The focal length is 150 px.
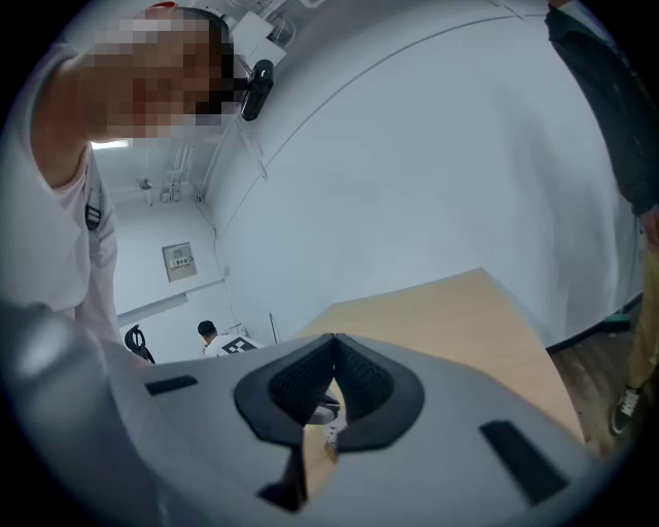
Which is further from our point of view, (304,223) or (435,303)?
(304,223)

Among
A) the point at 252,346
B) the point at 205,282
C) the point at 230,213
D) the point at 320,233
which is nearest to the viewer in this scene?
the point at 252,346

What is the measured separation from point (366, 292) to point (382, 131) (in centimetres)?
99.5

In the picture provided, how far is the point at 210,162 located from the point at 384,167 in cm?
239.3

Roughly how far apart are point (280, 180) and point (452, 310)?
1.432 meters

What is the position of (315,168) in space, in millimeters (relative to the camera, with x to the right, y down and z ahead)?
(-118, -651, 999)

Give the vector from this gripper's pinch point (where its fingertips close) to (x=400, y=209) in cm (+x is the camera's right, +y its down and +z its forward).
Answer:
(37.2, -32.9, 67.4)

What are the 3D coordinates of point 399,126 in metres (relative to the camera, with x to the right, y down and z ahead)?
(0.365, -0.739, 0.657)

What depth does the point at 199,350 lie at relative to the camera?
1692 millimetres

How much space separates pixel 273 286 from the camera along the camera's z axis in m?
1.574

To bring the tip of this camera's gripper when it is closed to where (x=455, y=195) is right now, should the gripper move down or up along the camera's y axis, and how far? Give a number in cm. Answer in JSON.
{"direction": "up", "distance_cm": 37.4}

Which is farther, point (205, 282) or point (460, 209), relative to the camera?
point (205, 282)

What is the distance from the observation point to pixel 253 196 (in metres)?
1.455

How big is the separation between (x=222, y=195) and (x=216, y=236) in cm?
72.7

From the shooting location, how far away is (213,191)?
2.049 metres

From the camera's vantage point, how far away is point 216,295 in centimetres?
210.4

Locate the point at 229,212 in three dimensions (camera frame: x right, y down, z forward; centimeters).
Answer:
(-140.5, -65.3, 184.2)

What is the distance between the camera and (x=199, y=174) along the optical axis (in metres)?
1.800

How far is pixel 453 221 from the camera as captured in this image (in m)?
0.646

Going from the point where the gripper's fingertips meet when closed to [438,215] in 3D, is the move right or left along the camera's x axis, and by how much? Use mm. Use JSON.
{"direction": "right", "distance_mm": 540}

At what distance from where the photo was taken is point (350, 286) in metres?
1.059

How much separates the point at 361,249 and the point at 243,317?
237.9 cm

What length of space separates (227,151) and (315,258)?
198.2cm

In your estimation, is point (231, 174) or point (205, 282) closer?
point (231, 174)

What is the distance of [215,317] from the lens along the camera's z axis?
2.012m

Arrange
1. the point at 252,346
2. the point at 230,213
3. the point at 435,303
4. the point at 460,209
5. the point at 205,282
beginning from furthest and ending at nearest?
the point at 205,282 > the point at 230,213 > the point at 460,209 > the point at 435,303 > the point at 252,346

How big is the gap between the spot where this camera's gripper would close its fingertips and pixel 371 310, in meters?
0.729
